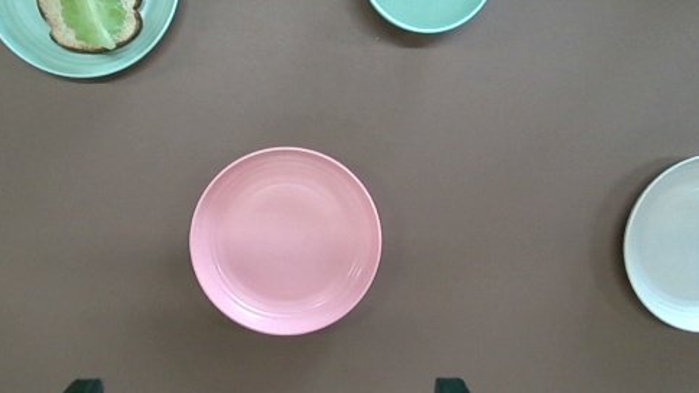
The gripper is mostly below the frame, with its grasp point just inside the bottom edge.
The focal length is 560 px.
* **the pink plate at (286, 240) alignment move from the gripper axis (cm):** left: 1.2, down: 4.1
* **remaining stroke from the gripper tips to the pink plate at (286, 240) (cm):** 43.5
